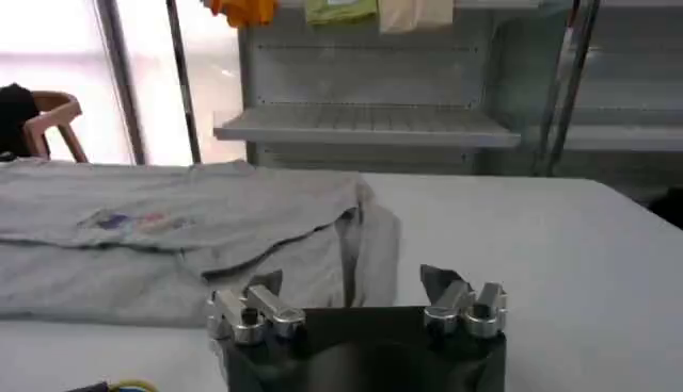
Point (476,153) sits 53.6 inches from the camera.
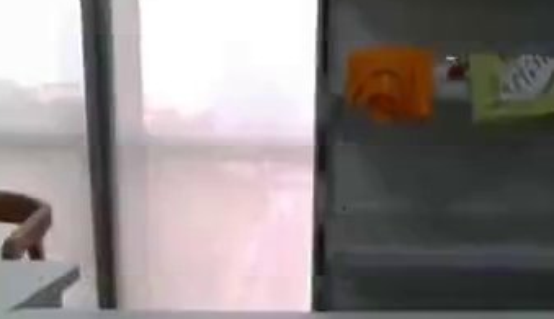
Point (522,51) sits 57.5 inches from the camera.
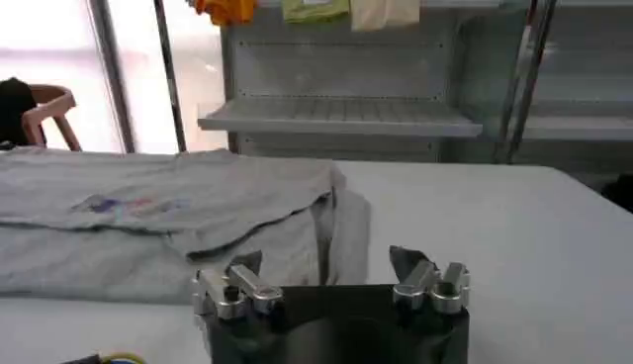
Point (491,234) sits 16.5 inches from the camera.
